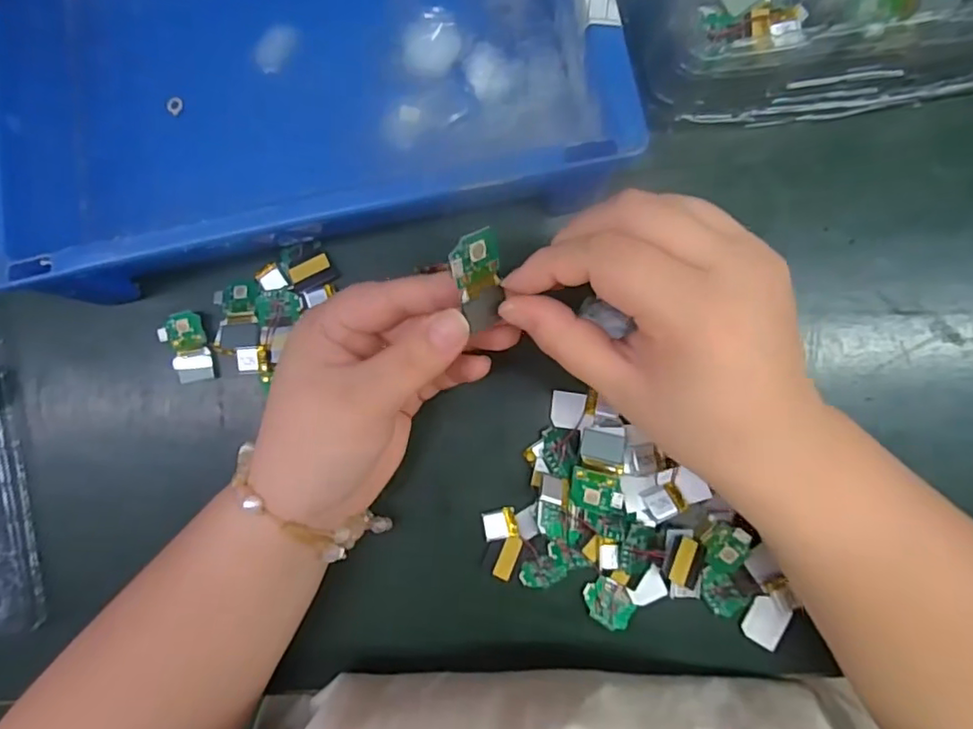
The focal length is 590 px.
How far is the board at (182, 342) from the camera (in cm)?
32.4
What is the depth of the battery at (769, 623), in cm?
28.5
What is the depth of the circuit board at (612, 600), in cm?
29.3
